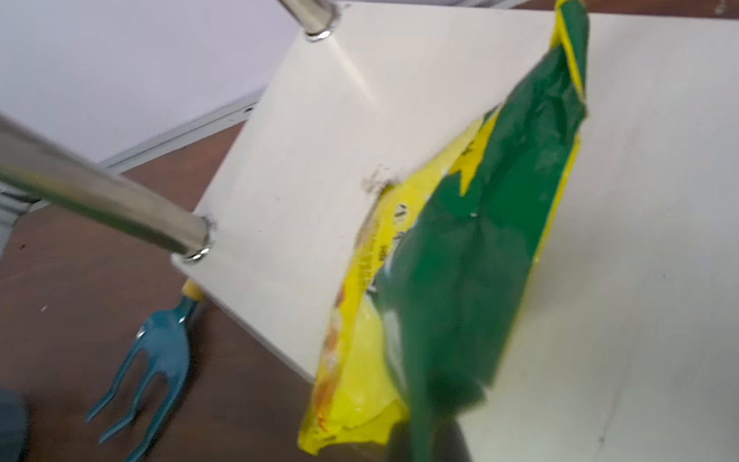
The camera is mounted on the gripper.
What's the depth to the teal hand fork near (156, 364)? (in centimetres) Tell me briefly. The teal hand fork near (156, 364) appears at a camera distance of 36.5 centimetres.
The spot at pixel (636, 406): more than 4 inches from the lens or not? Yes.
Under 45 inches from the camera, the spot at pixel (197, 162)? Yes.
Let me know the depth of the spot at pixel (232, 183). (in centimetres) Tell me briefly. Seen from the camera, the spot at pixel (232, 183) lies at a depth of 30.3 centimetres.
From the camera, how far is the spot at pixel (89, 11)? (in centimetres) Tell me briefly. The distance between the lens and the spot at pixel (89, 11) is 34.2 centimetres.
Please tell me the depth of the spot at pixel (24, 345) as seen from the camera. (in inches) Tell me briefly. From the lens, the spot at pixel (24, 345) is about 20.1 inches away.
